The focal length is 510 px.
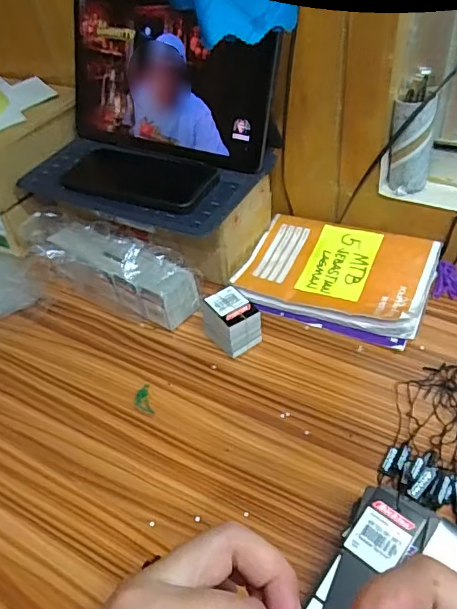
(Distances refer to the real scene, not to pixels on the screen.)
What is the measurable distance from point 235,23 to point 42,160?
33.0cm

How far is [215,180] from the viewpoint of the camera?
22.28 inches

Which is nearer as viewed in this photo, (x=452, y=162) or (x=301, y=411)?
(x=301, y=411)

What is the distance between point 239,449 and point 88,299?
27.0 cm

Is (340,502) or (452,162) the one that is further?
(452,162)

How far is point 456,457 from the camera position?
0.42 metres

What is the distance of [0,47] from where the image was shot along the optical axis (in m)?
0.76

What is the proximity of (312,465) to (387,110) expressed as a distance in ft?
1.20

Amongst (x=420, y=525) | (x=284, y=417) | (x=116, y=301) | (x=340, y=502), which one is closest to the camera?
(x=420, y=525)

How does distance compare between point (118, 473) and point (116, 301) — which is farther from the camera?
point (116, 301)

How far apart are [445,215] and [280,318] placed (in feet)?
0.70

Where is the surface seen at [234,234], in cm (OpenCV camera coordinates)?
(0.7, -7.9, 57.5)

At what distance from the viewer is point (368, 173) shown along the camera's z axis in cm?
57.7

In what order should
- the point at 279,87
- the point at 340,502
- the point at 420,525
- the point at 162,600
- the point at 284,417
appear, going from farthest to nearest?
the point at 279,87
the point at 284,417
the point at 340,502
the point at 420,525
the point at 162,600

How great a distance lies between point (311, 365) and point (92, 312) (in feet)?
0.86

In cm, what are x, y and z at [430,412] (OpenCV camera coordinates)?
(18.1, 9.7, 45.8)

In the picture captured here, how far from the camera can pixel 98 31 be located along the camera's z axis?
23.65 inches

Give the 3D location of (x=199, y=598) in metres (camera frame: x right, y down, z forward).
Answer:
(-0.010, 0.102, 0.175)

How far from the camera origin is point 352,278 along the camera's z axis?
1.886ft

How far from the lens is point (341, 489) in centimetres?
41.6

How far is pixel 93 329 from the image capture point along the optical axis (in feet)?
1.90

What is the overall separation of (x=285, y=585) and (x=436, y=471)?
0.26 m

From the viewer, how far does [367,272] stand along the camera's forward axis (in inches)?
22.69
